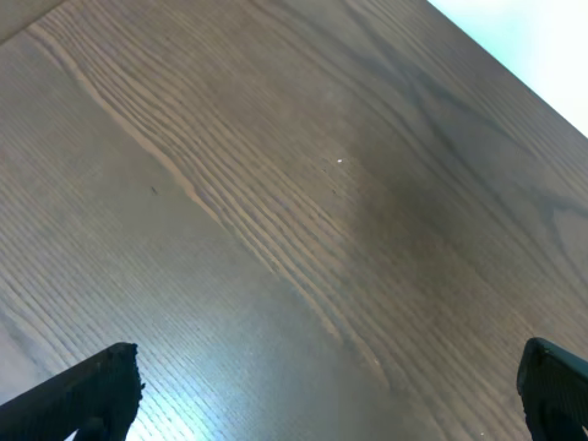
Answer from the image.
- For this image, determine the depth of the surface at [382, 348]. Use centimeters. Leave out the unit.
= 37.3
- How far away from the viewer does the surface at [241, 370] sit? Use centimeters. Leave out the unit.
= 36.4
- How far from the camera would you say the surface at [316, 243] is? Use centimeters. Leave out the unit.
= 39.4
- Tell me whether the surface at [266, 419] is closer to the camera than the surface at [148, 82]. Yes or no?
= yes
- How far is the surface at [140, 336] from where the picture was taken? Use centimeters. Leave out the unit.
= 36.7
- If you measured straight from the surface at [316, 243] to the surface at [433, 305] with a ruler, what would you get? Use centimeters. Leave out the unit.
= 13.1
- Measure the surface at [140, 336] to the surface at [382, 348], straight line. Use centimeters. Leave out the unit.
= 22.4
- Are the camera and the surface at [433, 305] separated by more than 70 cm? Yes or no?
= no
